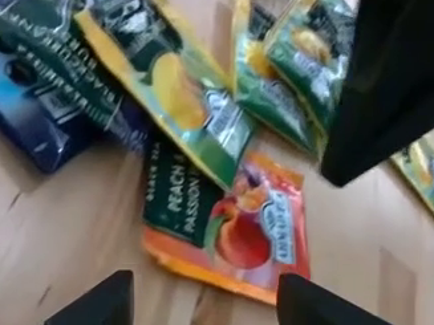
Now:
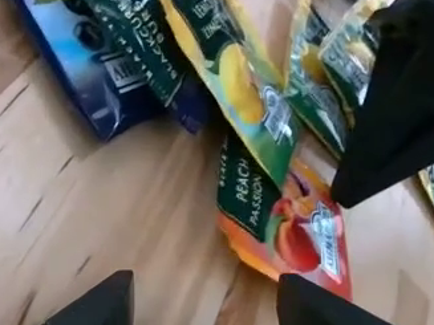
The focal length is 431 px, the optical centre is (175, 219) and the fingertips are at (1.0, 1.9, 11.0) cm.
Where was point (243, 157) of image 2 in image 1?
[177, 163]
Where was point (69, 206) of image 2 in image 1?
[23, 240]
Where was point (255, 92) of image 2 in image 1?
[195, 97]
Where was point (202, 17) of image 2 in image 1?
[131, 32]
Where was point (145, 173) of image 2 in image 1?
[96, 197]
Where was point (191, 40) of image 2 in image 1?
[119, 56]
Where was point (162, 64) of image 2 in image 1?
[97, 89]
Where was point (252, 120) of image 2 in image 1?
[192, 125]
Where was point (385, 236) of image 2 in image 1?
[359, 214]
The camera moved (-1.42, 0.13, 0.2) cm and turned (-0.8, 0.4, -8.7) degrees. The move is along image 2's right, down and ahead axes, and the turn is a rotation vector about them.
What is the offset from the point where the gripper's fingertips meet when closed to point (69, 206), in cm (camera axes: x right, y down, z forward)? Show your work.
Match in image 1: (23, 240)
Lens distortion: small
Corrected for the turn = (23, 240) rotated by (0.8, -0.4, 8.7) degrees = (19, 211)
Shift in x = 19 - 69 = -50 px
Pixels from centre = 19 - 175 = -156 px
Depth = (focal length × move right - pixels from centre × move ahead) / shift = (431 × (-1.42) - (-156) × 0.2) / (-50) = (-612.02 - (-31.2)) / (-50) = -580.82 / (-50) = 11.6 cm
Right of the camera = (x - centre x) × depth / focal length = (69 - 175) × 11.6 / 431 = -2.9 cm
Down from the camera = (y - centre y) × depth / focal length = (206 - 219) × 11.6 / 431 = -0.3 cm
From the fingertips = (right, down, depth) - fingertips = (-2.9, -0.3, 11.6) - (1.0, 1.9, 11.0) = (-3.9, -2.2, 0.6) cm
Between the fingers? no
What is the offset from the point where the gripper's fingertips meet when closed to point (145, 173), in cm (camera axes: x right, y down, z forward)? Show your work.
Match in image 1: (96, 197)
Lens distortion: small
Corrected for the turn = (96, 197) rotated by (0.8, -0.4, 8.7) degrees = (98, 179)
Shift in x = 98 - 145 = -47 px
Pixels from centre = 98 - 175 = -77 px
Depth = (focal length × move right - pixels from centre × move ahead) / shift = (431 × (-1.42) - (-77) × 0.2) / (-47) = (-612.02 - (-15.4)) / (-47) = -596.62 / (-47) = 12.7 cm
Right of the camera = (x - centre x) × depth / focal length = (145 - 175) × 12.7 / 431 = -0.9 cm
Down from the camera = (y - centre y) × depth / focal length = (173 - 219) × 12.7 / 431 = -1.4 cm
From the fingertips = (right, down, depth) - fingertips = (-0.9, -1.4, 12.7) - (1.0, 1.9, 11.0) = (-1.9, -3.3, 1.7) cm
Between the fingers? no
